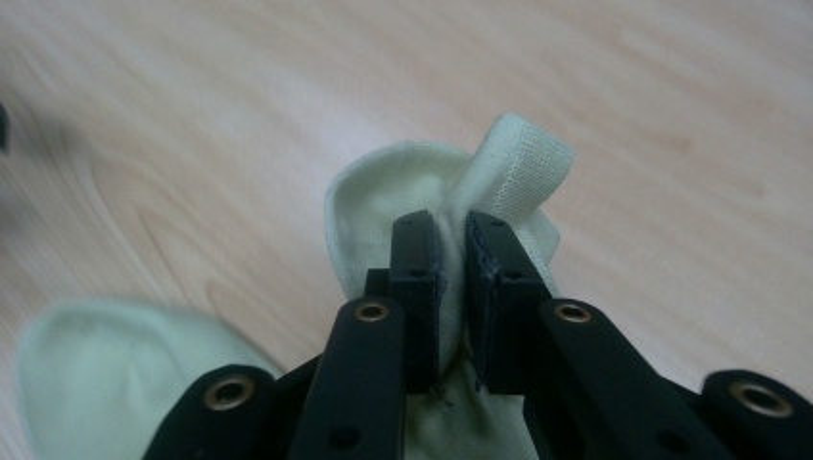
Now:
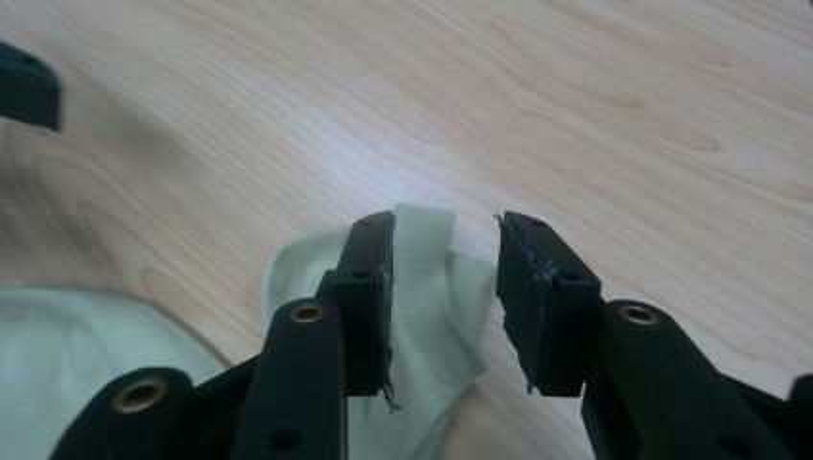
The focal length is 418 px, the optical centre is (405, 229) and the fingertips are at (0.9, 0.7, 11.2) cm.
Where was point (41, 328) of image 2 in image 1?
[112, 343]
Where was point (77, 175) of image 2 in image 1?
[137, 184]
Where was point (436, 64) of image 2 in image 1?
[493, 90]
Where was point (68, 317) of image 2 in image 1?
[140, 332]
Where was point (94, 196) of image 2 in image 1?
[155, 205]
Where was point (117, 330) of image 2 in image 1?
[188, 344]
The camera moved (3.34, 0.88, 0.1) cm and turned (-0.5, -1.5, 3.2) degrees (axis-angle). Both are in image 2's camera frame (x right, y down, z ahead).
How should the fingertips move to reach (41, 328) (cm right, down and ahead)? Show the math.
Match in image 1: (112, 343)
Lens distortion: small
With the camera's turn undone = (112, 343) rotated by (0.5, 1.5, -3.2) degrees = (135, 353)
Parallax in x = 135 - 41 = 94 px
Pixels from centre = 135 - 405 = -270 px
Depth = (focal length * move right - pixels from centre * move ahead) / parallax = (418 * 3.34 - (-270) * 0.1) / 94 = (1396.12 - (-27)) / 94 = 1423.12 / 94 = 15.1 cm
Right of the camera ~ -13.3 cm
Down from the camera ~ 3.6 cm
Offset = (right, down, depth) - fingertips = (-13.3, 3.6, 15.1) - (0.9, 0.7, 11.2) = (-14.2, 2.9, 3.9) cm
Is that point where the fingertips would close? no
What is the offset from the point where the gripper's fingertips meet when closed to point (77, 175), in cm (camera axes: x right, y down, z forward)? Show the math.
Match in image 1: (137, 184)
Lens distortion: small
With the camera's turn undone = (137, 184) rotated by (0.5, 1.5, -3.2) degrees = (150, 196)
Parallax in x = 150 - 77 = 73 px
Pixels from centre = 150 - 405 = -255 px
Depth = (focal length * move right - pixels from centre * move ahead) / parallax = (418 * 3.34 - (-255) * 0.1) / 73 = (1396.12 - (-25.5)) / 73 = 1421.62 / 73 = 19.5 cm
Right of the camera ~ -15.5 cm
Down from the camera ~ -2.6 cm
Offset = (right, down, depth) - fingertips = (-15.5, -2.6, 19.5) - (0.9, 0.7, 11.2) = (-16.4, -3.3, 8.3) cm
Is that point where the fingertips would close? no
